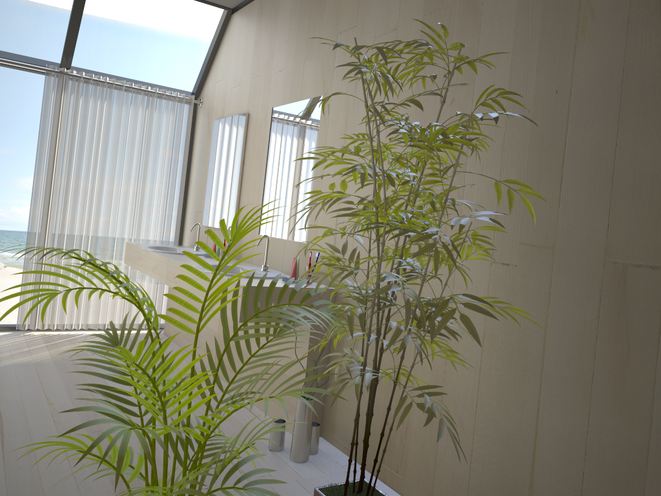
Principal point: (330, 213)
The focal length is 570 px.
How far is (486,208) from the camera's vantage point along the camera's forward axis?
2.18m

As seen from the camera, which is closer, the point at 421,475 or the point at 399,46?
the point at 421,475

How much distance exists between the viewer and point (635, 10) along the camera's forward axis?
5.75 ft

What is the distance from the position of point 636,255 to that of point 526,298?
42 cm

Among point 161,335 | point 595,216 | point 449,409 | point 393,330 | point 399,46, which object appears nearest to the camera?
point 595,216

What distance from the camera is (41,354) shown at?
3943 mm

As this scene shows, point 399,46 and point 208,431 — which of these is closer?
point 208,431

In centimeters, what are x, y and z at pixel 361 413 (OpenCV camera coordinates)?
(15, 95, 271)

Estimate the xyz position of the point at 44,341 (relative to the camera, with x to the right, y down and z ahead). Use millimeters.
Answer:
(-2146, 959, 4294)

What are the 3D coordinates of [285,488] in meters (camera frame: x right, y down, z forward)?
(-0.19, 1.14, 2.37)

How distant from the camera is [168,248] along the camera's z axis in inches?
178

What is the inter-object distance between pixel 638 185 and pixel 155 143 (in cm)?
408

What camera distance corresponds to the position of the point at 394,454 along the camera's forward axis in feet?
8.15

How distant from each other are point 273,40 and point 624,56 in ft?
8.66

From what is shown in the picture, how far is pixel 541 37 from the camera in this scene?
6.69 feet

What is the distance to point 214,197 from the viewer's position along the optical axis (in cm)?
454

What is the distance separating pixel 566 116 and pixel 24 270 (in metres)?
4.13

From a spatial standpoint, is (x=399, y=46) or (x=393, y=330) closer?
(x=393, y=330)

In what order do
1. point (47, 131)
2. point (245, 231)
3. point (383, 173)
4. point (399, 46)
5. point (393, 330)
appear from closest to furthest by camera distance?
point (245, 231) → point (383, 173) → point (393, 330) → point (399, 46) → point (47, 131)

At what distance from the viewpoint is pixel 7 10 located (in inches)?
520

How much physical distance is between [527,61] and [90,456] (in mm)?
2411

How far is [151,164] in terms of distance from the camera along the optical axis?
194 inches

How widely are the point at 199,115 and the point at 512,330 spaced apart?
151 inches
